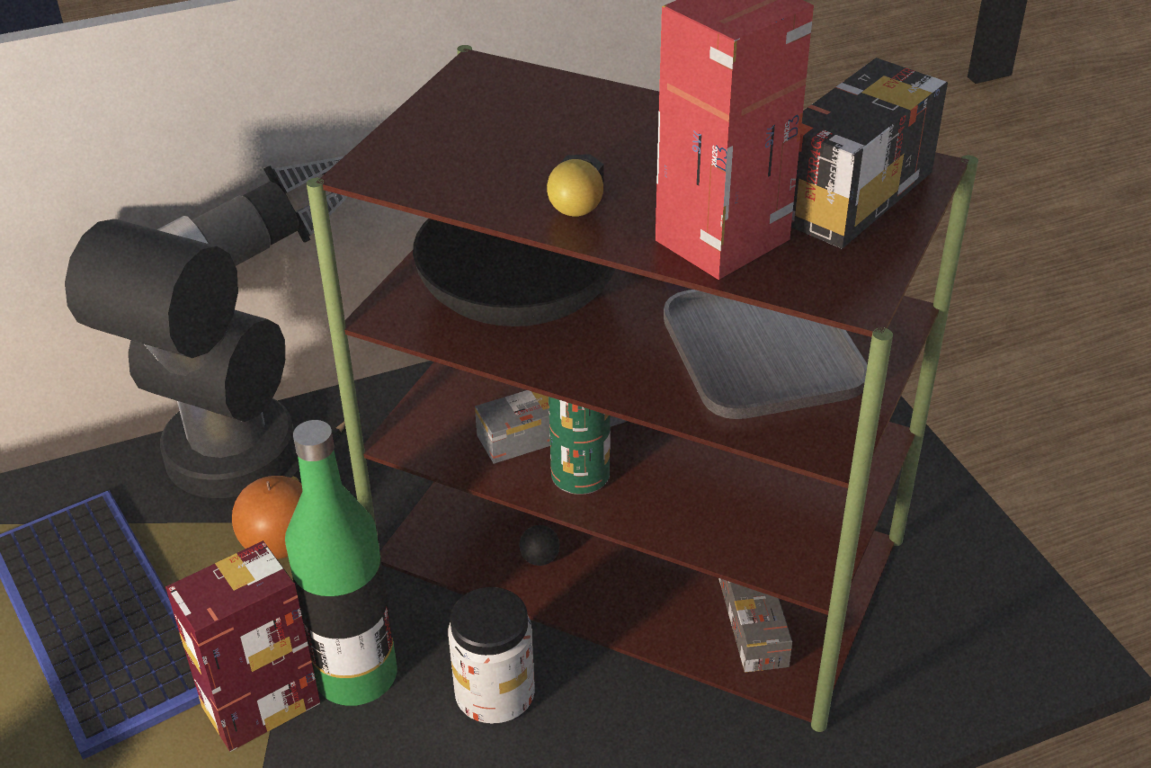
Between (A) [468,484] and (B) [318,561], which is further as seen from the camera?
(A) [468,484]

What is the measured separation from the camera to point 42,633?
1.335m

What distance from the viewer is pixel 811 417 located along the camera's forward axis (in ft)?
3.707

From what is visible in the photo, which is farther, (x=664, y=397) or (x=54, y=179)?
(x=54, y=179)

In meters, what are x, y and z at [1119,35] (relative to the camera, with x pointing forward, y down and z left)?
(3.567, -0.872, -1.363)

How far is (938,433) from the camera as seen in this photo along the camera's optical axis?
247.2 cm

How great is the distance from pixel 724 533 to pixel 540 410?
8.03 inches

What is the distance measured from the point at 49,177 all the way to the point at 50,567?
1.384 feet

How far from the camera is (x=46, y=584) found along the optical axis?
138.2 cm

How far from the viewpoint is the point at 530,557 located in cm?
138.6

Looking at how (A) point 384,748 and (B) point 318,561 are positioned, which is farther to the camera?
(A) point 384,748

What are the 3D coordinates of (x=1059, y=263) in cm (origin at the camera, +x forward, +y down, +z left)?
(284.1, -23.9, -96.6)

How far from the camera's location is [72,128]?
4.918 ft

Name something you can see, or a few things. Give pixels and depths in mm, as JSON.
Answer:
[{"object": "tray", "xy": [760, 356], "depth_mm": 1183}]

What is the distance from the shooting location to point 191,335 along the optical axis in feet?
4.305

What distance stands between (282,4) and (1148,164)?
7.368 feet

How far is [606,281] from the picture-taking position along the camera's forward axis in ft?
3.934

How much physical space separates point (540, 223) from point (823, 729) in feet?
1.720
